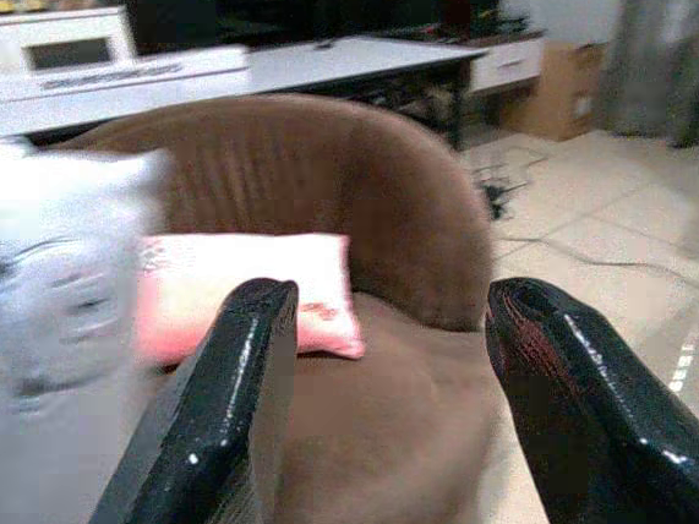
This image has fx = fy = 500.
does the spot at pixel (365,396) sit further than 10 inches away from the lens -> Yes.
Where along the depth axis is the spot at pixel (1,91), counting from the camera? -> Around 48.4 inches.
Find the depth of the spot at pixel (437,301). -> Roughly 32.7 inches.
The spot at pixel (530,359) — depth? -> The depth is 3.1 inches.
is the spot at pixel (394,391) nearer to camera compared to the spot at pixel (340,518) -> No.
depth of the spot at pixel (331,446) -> It's roughly 25.2 inches from the lens.
